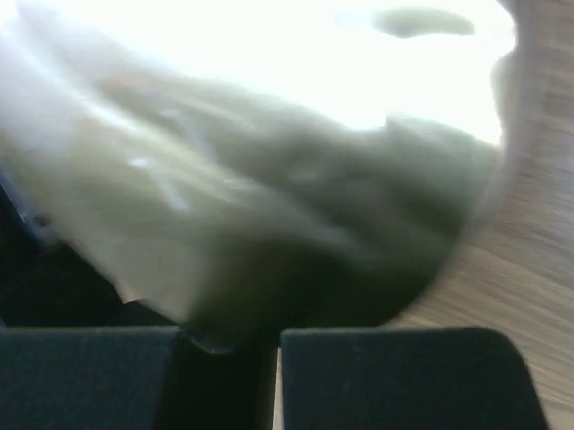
Q1. What is the depth value of pixel (488, 225)? Give it in m.
A1. 0.107

Q2. Estimate the camera's range to pixel (432, 297). Give it in m.
A2. 0.131

Q3. Compare pixel (541, 63) with pixel (21, 275): which one is closer to the camera?
A3. pixel (541, 63)

Q4. distance pixel (415, 143) and pixel (488, 225)
Give it in m.
A4. 0.031

